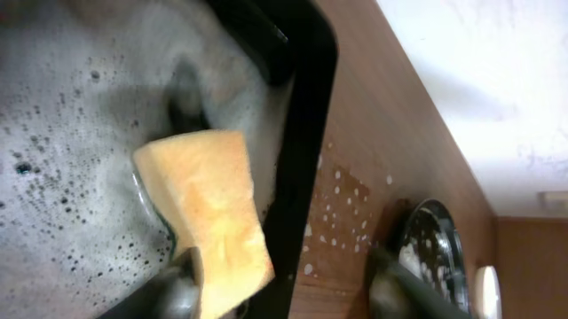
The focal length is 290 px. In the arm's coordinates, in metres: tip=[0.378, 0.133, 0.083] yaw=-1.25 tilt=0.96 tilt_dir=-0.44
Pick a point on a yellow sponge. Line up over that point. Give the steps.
Yellow sponge: pixel (208, 212)
Going straight down, the gripper lands at: (166, 241)
Gap right in the picture ≈ 0.006 m
Gap up in the picture ≈ 0.016 m
Picture right, in the arm's axes = (cos(yaw), sin(yaw)) = (cos(-1.25), sin(-1.25)) = (0.315, -0.949)
Picture up, in the arm's axes = (-sin(yaw), cos(yaw)) = (0.949, 0.315)
Move = gap right × picture right + gap up × picture up = 0.006 × (0.315, -0.949) + 0.016 × (0.949, 0.315) = (0.017, -0.001) m
Goal = tip + move = (0.378, 0.133) + (0.017, -0.001) = (0.395, 0.132) m
Distance to move = √(0.017² + (-0.001)²) = 0.017 m
Already lined up (within 0.02 m)? 0.017 < 0.02, so yes
